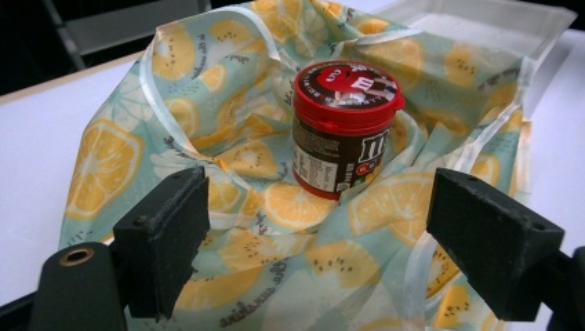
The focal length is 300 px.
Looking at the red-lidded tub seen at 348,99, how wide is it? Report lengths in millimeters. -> ~57 millimeters
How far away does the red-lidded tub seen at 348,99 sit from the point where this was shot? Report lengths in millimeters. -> ~167 millimeters
